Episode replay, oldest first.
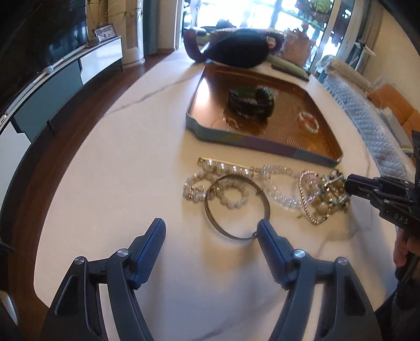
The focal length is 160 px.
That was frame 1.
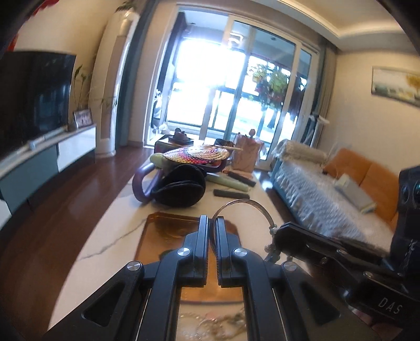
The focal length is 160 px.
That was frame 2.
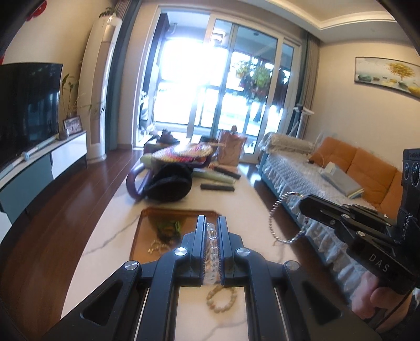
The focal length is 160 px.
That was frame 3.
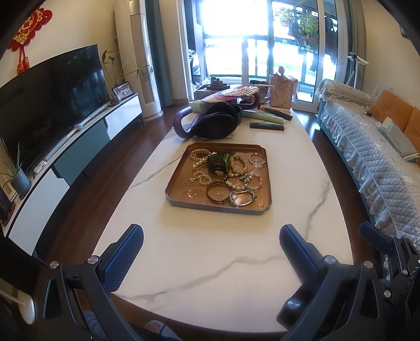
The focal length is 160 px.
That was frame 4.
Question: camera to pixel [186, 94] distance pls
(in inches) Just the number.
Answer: 80

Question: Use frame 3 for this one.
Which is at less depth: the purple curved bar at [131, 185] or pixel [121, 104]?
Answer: purple curved bar at [131, 185]

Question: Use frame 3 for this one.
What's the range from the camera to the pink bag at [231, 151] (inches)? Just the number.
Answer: 37

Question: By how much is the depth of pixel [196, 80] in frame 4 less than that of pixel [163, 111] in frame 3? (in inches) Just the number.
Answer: 34

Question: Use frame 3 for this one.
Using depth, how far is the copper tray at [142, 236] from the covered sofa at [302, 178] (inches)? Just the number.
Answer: 46

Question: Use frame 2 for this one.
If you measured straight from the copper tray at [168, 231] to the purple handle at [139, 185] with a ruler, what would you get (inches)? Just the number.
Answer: 6

